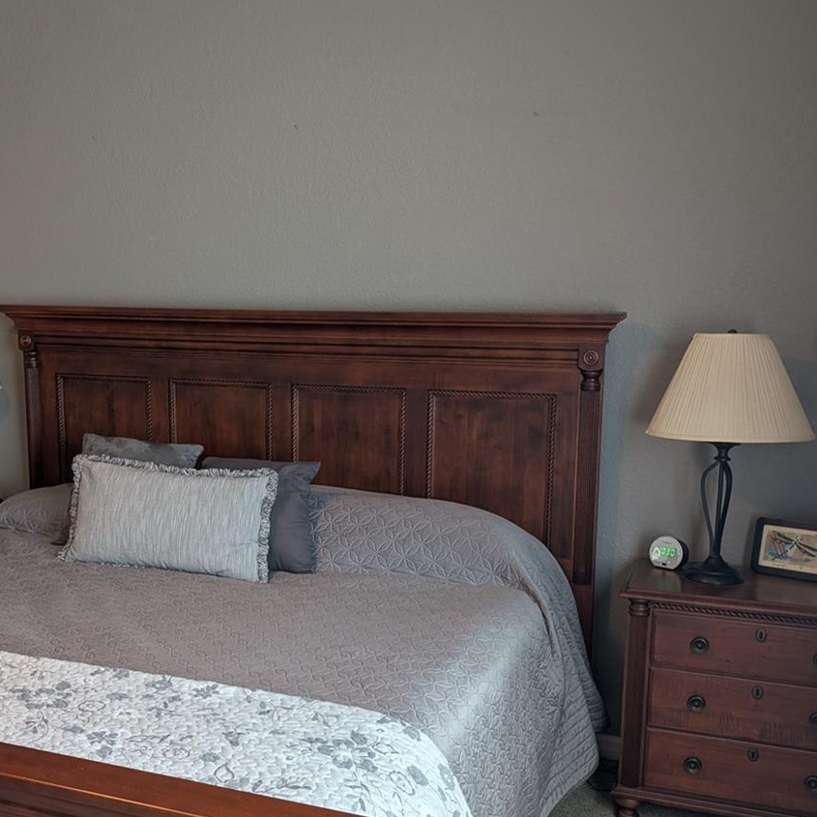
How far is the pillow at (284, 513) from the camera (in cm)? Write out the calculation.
Edge pixels: (200, 466), (320, 466)
Physical size: about 33.6 cm
Apparent size = 320 - 200 = 120 px
Focal length: about 1070 px
Distance = focal length * physical size / apparent size = 1070 * 33.6 / 120 = 299.6 cm
